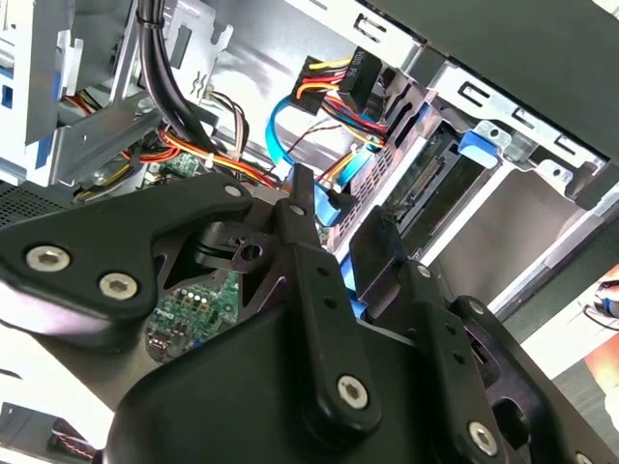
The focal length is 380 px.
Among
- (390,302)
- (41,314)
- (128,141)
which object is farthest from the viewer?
(128,141)

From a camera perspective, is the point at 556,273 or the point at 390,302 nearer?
the point at 390,302

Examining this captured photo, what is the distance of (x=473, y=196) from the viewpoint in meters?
0.183

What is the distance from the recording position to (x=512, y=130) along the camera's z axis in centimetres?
16.3

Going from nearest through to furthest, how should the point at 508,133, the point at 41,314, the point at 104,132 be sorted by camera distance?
the point at 41,314
the point at 508,133
the point at 104,132

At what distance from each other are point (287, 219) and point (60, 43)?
0.376 feet

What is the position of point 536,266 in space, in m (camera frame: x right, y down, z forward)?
(0.110, 0.018, 0.184)

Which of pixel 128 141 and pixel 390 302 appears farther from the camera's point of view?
pixel 128 141

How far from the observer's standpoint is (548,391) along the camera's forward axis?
97 mm

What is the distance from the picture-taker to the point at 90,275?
0.214ft

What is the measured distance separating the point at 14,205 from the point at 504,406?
35.5cm

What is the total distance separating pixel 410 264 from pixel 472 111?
70mm

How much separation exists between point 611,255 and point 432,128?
0.324 feet

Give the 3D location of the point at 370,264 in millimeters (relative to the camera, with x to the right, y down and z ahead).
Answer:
(22, 12, 137)

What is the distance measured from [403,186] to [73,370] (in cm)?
16.1

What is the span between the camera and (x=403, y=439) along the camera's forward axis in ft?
0.222

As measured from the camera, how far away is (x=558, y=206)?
0.675 ft

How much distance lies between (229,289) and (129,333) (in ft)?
1.115

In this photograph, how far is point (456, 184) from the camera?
0.590 feet

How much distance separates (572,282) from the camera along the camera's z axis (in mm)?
179

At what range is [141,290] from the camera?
0.067 m

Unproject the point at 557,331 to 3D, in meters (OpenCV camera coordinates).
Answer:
(0.279, 0.114, 0.424)

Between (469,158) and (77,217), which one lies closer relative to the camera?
(77,217)
